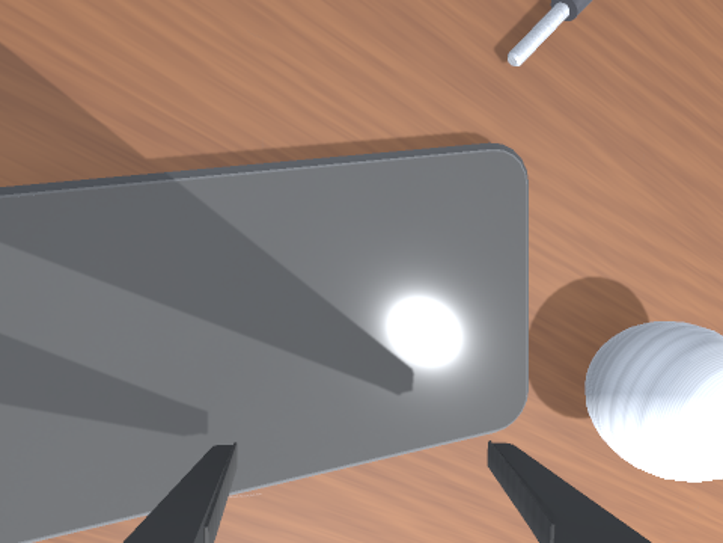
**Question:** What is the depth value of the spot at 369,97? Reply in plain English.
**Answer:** Around 11.5 cm.

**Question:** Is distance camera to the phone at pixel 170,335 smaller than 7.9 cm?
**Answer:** no

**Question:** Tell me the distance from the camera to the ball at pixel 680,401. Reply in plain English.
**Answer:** 11.8 cm, roughly.

